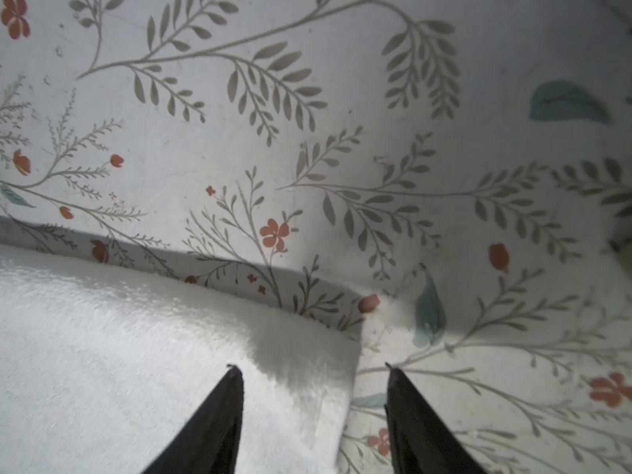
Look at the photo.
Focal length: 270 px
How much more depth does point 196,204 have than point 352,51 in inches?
1.1
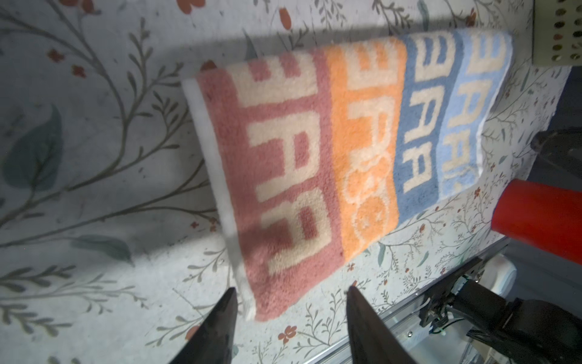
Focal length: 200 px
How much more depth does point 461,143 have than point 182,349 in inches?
5.4
